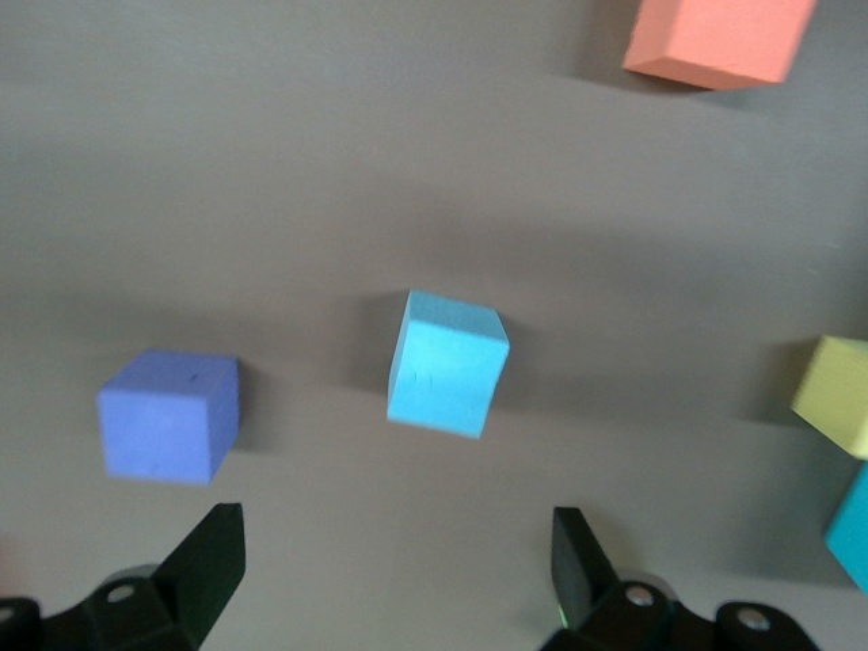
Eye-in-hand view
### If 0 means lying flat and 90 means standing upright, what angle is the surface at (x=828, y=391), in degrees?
89 deg

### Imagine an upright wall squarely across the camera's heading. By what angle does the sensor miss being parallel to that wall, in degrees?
70 deg

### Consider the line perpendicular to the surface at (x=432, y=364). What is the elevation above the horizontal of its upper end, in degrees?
89 deg

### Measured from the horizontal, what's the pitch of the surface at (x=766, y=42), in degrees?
2 deg

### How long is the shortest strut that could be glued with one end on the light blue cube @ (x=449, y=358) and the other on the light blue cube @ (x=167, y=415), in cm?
10.6 cm

